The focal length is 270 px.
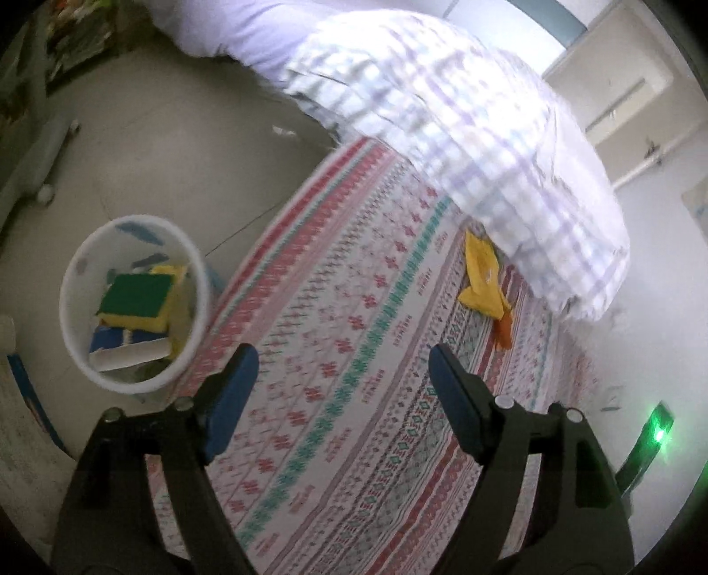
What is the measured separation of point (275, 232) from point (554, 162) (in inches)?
15.06

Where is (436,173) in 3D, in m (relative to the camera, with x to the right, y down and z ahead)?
(0.124, -0.139, 0.326)

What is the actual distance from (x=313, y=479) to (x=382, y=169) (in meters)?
0.378

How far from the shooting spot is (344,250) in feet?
0.963

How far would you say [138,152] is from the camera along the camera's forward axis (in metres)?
0.544

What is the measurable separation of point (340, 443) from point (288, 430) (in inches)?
2.04

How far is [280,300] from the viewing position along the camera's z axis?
252 mm

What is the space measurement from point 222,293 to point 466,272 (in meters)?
0.306

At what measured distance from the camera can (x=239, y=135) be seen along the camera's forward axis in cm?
66.9

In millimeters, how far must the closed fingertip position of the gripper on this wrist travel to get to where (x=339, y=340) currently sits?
131

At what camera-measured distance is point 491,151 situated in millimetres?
300

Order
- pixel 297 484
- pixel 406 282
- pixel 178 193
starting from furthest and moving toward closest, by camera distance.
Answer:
pixel 178 193 → pixel 406 282 → pixel 297 484

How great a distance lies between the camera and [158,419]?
6.1 cm

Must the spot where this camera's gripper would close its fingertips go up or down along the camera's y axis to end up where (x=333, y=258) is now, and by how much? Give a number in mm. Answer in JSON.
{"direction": "up", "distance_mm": 56}

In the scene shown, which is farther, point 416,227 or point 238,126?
point 238,126

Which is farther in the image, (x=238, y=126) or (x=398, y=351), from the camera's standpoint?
(x=238, y=126)

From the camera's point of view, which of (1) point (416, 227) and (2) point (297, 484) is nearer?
(2) point (297, 484)

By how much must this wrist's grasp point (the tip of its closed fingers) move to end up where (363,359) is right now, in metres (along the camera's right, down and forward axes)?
(0.020, 0.046, 0.130)

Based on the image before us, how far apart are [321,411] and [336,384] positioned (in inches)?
1.18

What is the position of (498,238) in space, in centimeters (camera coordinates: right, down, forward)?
(21.1, -5.4, 32.6)

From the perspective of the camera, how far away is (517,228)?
0.313 m

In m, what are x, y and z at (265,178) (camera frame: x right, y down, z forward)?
(-0.200, -0.256, 0.649)

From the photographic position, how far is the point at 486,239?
1.206ft

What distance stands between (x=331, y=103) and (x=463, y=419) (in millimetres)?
430

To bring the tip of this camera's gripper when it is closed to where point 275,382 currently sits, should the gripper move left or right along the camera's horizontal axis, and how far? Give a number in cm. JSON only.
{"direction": "left", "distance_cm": 5.9}

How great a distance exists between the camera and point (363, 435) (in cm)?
23.5

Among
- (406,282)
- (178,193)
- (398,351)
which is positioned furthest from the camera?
(178,193)
